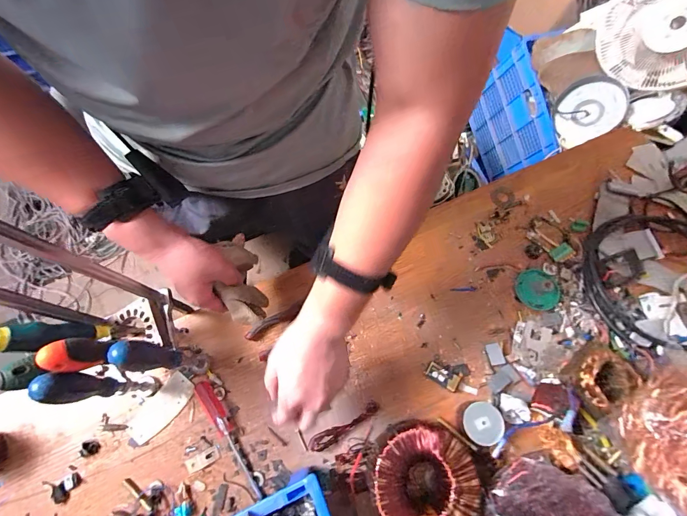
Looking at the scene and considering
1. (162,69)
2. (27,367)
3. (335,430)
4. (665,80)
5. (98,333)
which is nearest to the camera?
(162,69)

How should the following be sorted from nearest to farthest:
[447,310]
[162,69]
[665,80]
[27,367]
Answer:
[162,69] → [27,367] → [447,310] → [665,80]

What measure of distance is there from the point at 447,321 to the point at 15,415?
655 millimetres

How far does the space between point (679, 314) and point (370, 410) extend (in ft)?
1.65

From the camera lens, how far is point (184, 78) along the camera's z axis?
0.23m

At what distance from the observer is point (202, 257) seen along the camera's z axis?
37.7 centimetres

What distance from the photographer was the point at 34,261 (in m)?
1.32

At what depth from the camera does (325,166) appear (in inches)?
17.67

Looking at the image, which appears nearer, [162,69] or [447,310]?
[162,69]

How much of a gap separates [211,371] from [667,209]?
83.6 centimetres

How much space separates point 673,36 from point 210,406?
4.300ft

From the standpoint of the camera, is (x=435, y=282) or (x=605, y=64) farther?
(x=605, y=64)

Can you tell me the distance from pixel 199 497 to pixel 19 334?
29.8 centimetres

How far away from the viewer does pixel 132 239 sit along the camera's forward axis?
34.1 cm

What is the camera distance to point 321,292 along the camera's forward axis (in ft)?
1.08

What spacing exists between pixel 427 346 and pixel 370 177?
1.057 ft

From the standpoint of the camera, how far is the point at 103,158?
33.4cm

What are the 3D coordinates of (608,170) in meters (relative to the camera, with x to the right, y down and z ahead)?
(0.510, -0.168, 0.638)

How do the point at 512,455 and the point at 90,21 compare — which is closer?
the point at 90,21

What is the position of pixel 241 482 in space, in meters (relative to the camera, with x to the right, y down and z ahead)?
(-0.139, 0.305, 0.441)

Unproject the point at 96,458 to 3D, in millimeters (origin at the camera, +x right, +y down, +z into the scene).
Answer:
(-344, 279, 445)

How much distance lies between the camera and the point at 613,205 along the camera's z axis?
0.60 m

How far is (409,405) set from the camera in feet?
1.57
